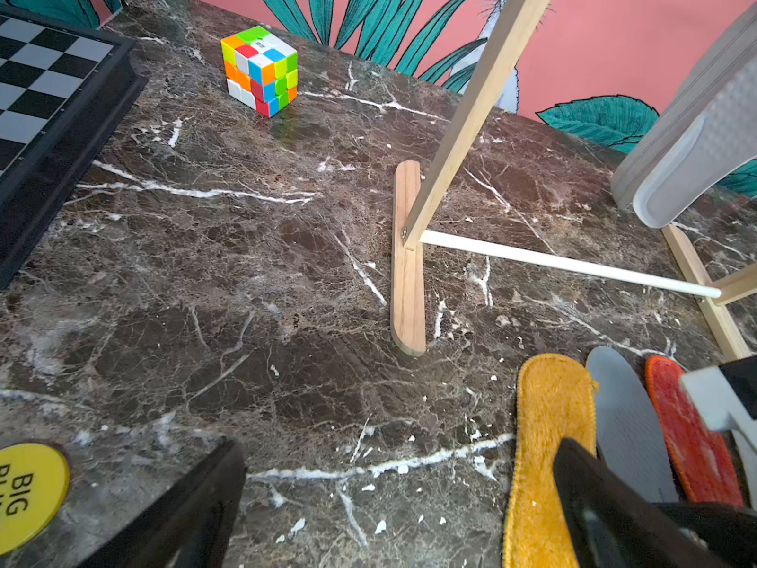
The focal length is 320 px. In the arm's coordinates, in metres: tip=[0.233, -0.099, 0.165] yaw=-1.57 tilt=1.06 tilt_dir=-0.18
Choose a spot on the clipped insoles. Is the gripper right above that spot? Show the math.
Clipped insoles: pixel (735, 112)
Going straight down, the gripper lands at: (328, 476)
Offset right in the picture ~ 0.333 m
Offset up in the picture ~ 0.274 m
Picture right, in the arm's axes = (cos(yaw), sin(yaw)) = (cos(-1.57), sin(-1.57)) = (0.001, -1.000)
Picture up, in the arm's axes = (-sin(yaw), cos(yaw)) = (1.000, 0.001)
Move = offset right * picture right + offset up * picture up = 0.333 * (0.001, -1.000) + 0.274 * (1.000, 0.001) = (0.274, -0.333) m
New position = tip + move = (0.233, -0.099) + (0.274, -0.333) = (0.507, -0.432) m
Distance to move = sqrt(0.274**2 + (-0.333)**2) = 0.431 m
Lined up (within 0.02 m)? 0.431 >= 0.02, so no
